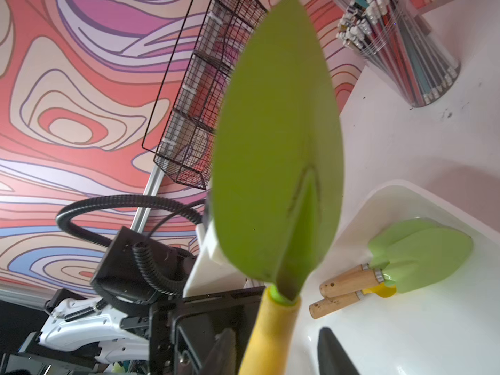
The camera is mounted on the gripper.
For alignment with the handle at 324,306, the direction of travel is right.
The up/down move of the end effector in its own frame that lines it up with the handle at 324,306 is 20.4 cm down.
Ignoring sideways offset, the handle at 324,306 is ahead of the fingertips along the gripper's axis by 20.2 cm.
